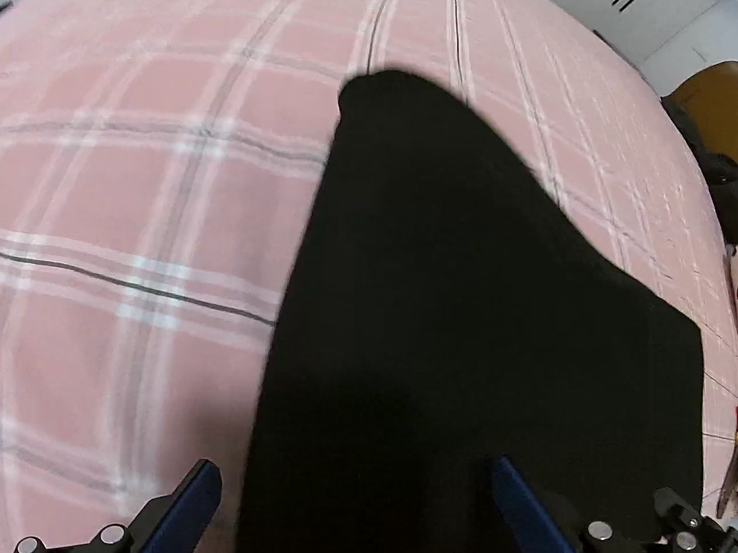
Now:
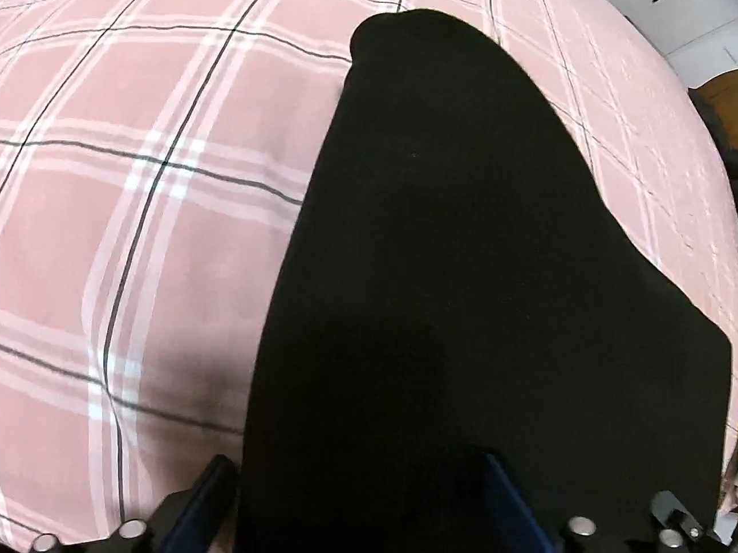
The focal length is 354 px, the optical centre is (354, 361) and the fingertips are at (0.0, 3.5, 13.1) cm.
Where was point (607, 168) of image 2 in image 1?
[580, 219]
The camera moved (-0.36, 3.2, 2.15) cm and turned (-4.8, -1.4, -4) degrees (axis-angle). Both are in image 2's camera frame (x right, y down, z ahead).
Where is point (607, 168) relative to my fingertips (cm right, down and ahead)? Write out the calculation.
In image 1: (580, 219)
Lens distortion: too large to triangulate
Estimated depth ≈ 18.6 cm
Right of the camera ≈ 19.1 cm
Down from the camera ≈ -14.6 cm
Offset = (right, down, depth) - fingertips = (19.1, -14.6, 18.6) - (0.0, 3.5, 13.1) = (19.1, -18.1, 5.5) cm
Between the fingers? no
